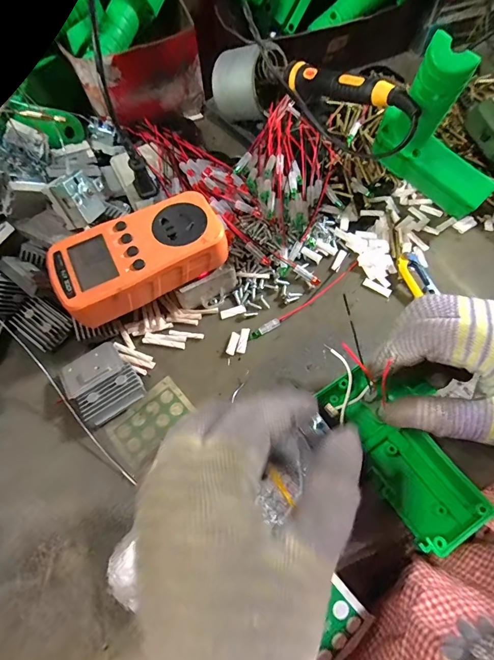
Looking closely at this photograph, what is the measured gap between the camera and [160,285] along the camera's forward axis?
271 millimetres

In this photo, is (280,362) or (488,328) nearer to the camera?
(488,328)

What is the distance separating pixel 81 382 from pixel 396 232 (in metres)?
0.309

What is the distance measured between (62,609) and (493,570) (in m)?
0.258

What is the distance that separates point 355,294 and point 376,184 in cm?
13.6

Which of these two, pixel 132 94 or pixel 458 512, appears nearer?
pixel 458 512

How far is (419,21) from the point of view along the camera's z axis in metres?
0.449

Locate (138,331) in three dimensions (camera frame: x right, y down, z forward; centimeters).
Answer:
(-9.2, 0.1, 30.9)

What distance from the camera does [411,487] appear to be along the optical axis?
9.62 inches

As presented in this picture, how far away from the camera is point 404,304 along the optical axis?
0.318m

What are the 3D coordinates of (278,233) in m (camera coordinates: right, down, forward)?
(0.030, -0.091, 0.344)

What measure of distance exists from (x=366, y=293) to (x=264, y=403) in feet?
0.661

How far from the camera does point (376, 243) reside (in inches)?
13.58

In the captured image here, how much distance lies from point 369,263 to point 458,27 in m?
0.388

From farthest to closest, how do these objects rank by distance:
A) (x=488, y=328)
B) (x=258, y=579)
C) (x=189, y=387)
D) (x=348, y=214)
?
(x=348, y=214) → (x=189, y=387) → (x=488, y=328) → (x=258, y=579)

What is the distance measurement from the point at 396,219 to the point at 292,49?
0.907 feet

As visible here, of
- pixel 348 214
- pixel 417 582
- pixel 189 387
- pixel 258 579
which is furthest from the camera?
pixel 348 214

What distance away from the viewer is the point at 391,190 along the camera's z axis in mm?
376

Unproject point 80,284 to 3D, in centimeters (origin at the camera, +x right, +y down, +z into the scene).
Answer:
(-11.8, -3.2, 25.9)

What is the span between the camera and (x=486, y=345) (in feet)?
0.604

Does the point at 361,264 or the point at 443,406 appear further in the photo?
the point at 361,264

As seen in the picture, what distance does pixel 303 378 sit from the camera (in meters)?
0.288

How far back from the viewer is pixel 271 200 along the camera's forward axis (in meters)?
0.337
